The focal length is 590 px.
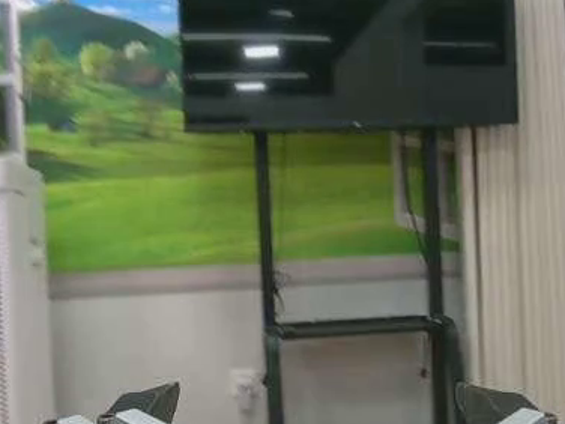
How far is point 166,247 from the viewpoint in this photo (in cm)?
187.9

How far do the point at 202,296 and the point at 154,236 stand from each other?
0.245m

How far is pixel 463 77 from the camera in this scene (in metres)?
1.709

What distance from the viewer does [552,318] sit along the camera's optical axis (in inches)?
70.01

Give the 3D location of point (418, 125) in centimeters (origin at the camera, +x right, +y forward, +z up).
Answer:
(38.7, 169.6, 24.3)

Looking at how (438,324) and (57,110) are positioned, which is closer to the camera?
(438,324)

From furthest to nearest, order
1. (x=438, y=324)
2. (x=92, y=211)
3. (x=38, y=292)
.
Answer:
(x=92, y=211) → (x=438, y=324) → (x=38, y=292)

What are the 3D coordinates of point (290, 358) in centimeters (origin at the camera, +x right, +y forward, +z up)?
(2.6, 188.4, -47.9)

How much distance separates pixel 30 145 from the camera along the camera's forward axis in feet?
6.141

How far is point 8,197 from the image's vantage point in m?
1.376

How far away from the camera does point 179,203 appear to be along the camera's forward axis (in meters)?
1.887

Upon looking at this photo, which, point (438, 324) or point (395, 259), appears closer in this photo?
point (438, 324)

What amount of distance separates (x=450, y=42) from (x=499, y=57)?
0.152m

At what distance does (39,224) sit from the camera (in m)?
1.573

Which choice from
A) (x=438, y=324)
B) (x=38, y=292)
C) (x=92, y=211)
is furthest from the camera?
(x=92, y=211)

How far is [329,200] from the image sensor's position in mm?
1908

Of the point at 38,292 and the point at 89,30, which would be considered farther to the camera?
the point at 89,30

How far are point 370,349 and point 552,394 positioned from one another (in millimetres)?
576

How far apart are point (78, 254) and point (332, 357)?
2.878 feet

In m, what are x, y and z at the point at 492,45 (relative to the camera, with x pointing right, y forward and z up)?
(0.601, 1.718, 0.474)

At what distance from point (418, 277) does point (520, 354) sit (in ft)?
1.286

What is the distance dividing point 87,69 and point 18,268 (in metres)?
0.755

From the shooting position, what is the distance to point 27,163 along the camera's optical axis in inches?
72.94
